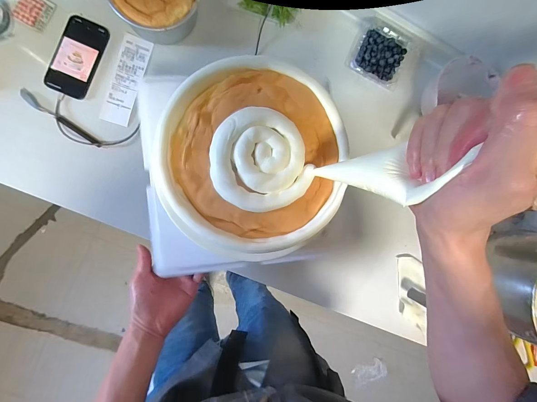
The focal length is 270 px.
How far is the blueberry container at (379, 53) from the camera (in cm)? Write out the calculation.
Edges: (392, 25), (367, 78)
Physical span parallel to the image plane: about 13.4 cm
Apparent span = sqrt((392 - 367)^2 + (78 - 25)^2) = 59 px
Depth = focal length * physical span / apparent span = 270 * 13.4 / 59 = 61.3 cm
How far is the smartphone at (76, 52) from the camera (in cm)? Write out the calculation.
Edges: (92, 21), (62, 94)
Physical span parallel to the image plane: about 15.3 cm
Apparent span = sqrt((92 - 62)^2 + (94 - 21)^2) = 79 px
Depth = focal length * physical span / apparent span = 270 * 15.3 / 79 = 52.3 cm
